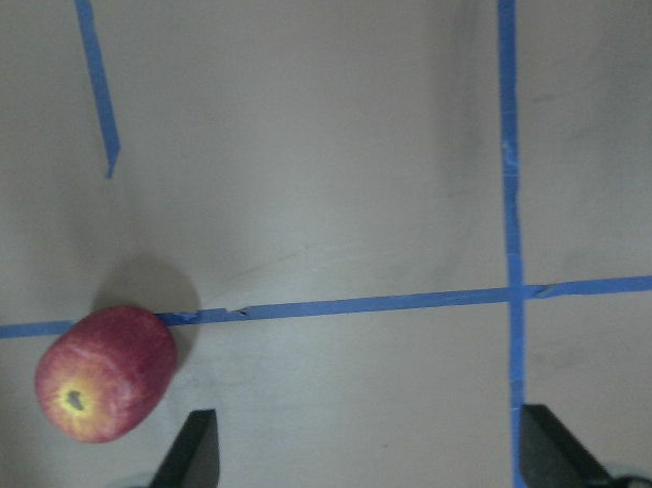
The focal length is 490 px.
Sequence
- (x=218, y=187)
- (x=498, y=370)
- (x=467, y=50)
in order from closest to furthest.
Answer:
(x=467, y=50), (x=218, y=187), (x=498, y=370)

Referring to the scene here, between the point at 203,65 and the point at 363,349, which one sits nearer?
the point at 203,65

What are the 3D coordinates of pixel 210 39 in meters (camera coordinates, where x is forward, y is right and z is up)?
(0.286, -0.067, 0.119)

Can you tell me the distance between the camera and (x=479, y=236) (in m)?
0.306

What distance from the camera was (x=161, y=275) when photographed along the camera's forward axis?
33.1 centimetres

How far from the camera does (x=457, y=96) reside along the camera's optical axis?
28.5cm

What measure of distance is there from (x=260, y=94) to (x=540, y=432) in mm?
234

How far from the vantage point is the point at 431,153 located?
0.295m

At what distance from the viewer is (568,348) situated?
1.058 ft

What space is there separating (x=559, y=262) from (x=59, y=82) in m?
0.327

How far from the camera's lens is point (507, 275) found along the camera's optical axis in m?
0.312

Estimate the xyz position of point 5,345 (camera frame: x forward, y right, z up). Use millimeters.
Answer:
(355, -230, -73)

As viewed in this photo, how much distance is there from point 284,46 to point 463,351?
223 millimetres

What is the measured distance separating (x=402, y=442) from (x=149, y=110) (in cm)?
27.9

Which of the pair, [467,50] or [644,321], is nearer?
[467,50]

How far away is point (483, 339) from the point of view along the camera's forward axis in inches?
12.80

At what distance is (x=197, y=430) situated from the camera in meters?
0.132

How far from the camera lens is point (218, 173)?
308 mm

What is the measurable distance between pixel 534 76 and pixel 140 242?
26.2 centimetres

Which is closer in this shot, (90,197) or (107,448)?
(90,197)

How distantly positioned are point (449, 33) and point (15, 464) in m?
0.438

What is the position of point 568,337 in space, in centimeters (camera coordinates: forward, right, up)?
(32.1, 15.7, -6.1)

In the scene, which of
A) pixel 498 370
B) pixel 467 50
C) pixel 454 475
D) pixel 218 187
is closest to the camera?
pixel 467 50
